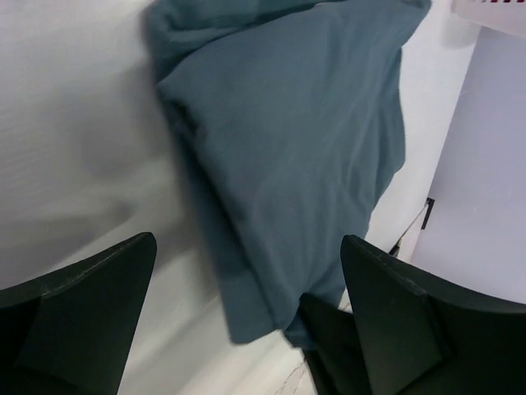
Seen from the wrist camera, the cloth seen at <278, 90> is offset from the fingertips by 0.015 m right.
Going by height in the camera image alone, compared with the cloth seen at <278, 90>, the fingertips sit lower.
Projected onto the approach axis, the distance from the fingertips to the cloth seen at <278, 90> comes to 0.075 m.
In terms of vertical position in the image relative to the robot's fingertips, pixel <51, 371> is further down.
